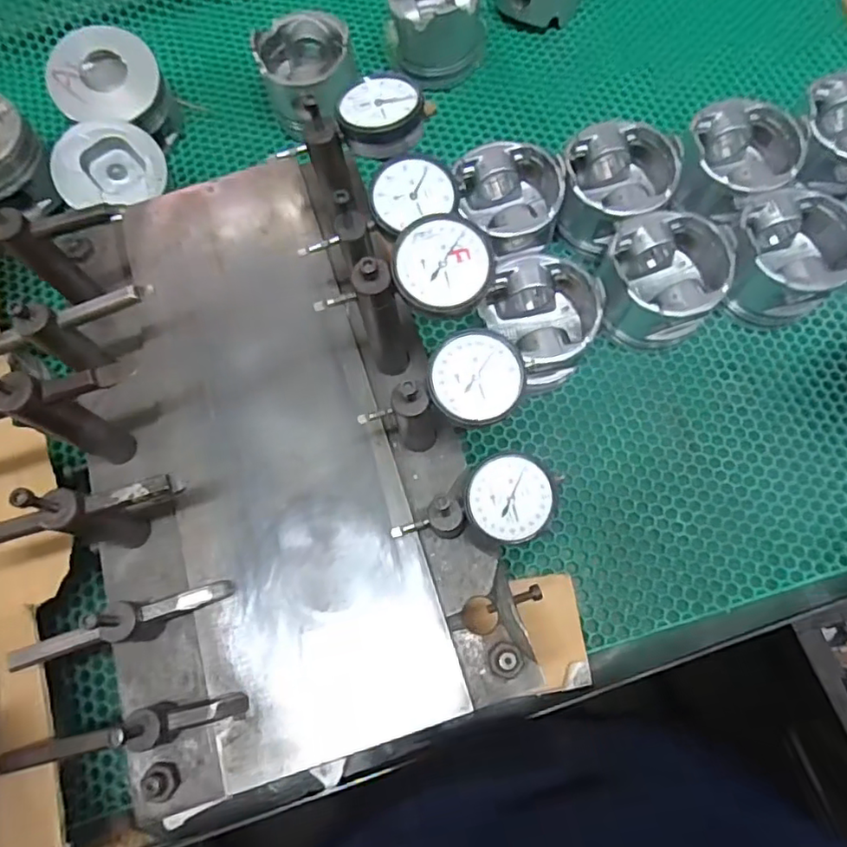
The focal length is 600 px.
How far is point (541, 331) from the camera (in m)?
0.479
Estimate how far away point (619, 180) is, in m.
0.517
